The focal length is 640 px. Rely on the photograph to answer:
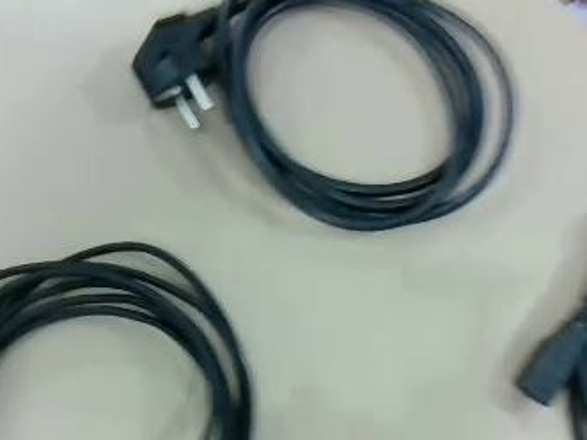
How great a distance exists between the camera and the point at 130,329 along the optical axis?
0.936ft

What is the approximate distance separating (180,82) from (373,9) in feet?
0.394

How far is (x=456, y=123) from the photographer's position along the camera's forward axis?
0.339 m

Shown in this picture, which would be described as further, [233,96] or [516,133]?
[516,133]

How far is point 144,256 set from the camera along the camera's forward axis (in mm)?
295

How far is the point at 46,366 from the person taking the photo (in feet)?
0.900

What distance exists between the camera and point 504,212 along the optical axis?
0.334 metres

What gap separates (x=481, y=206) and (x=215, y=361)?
0.530ft

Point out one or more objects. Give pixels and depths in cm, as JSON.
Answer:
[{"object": "chunky plug", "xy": [172, 57], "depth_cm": 30.0}]

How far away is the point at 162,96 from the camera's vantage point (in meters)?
0.305

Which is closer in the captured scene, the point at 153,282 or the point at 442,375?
the point at 153,282

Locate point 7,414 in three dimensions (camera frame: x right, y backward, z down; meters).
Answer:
(-0.132, -0.265, 0.085)

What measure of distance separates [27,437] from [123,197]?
0.396ft

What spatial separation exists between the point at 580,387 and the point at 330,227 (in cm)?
15.9

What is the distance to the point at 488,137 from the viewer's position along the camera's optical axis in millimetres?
344

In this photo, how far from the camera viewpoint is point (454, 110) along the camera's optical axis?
34.2 centimetres

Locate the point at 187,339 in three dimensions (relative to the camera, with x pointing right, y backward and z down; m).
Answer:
(-0.047, -0.276, 0.052)

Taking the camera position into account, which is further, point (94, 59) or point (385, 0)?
point (385, 0)
